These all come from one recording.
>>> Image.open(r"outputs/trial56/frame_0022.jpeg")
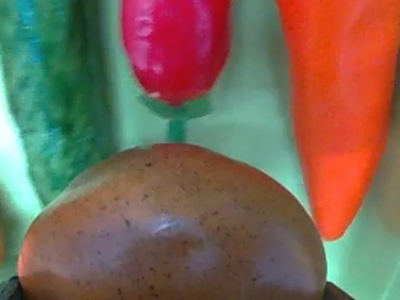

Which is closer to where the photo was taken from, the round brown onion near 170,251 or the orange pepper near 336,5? It looks like the round brown onion is nearer.
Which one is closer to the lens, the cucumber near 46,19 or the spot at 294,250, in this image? It looks like the spot at 294,250 is nearer.
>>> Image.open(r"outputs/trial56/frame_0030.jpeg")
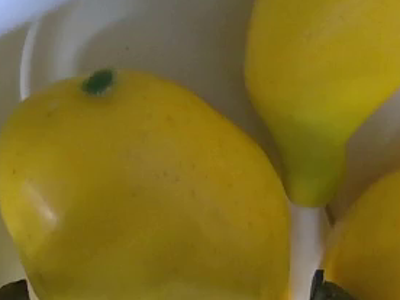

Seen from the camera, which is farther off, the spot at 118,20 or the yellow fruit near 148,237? It would be the spot at 118,20.
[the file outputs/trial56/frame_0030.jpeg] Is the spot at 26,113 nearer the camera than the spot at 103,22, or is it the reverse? Going with the spot at 26,113.
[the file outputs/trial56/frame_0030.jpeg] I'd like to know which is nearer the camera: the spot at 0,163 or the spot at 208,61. The spot at 0,163.
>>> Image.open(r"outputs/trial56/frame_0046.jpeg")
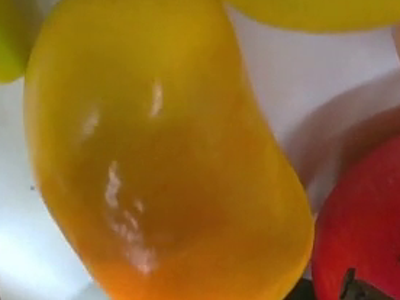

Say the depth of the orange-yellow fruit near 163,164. The depth is 0.131m.
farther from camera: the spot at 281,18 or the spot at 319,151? The spot at 319,151, by depth.
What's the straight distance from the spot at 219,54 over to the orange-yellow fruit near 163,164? Looks like 0.025m.
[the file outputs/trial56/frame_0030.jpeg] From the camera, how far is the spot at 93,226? The spot at 93,226 sits about 0.116m away.
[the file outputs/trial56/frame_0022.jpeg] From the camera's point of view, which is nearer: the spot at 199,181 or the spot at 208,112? It looks like the spot at 199,181 is nearer.
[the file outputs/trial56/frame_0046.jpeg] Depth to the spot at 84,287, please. It's roughly 0.224m from the lens.
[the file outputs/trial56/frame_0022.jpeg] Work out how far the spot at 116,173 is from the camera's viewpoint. Roughly 0.123m from the viewpoint.
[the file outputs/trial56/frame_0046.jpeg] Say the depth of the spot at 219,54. The spot at 219,54 sits about 0.127m away.
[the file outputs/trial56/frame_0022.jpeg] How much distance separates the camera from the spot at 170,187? 0.118m.
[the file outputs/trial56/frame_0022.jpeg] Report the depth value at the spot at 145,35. Approximately 0.163m.
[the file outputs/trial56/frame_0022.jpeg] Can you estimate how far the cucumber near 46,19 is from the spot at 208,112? roughly 0.056m
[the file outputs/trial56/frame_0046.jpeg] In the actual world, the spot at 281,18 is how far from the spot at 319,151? approx 0.097m
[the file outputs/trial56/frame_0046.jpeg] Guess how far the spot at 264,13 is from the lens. It's about 0.106m away.
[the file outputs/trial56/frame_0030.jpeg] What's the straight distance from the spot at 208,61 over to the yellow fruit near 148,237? Somewhere around 0.052m.
